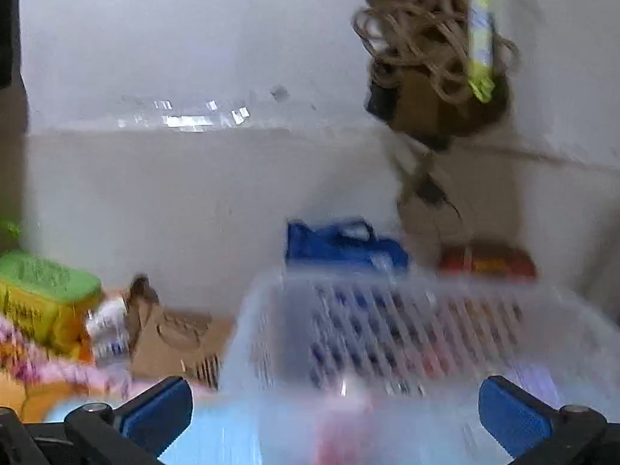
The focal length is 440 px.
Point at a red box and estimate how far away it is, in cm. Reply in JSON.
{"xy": [485, 261], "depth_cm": 106.8}
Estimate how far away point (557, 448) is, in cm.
7.6
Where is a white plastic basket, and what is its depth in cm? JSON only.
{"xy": [571, 333], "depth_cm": 34.8}
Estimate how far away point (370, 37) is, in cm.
71.7
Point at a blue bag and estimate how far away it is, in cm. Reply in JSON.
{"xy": [343, 242], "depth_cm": 95.7}
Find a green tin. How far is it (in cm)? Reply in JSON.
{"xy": [41, 288], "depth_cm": 81.9}
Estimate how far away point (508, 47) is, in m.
0.620
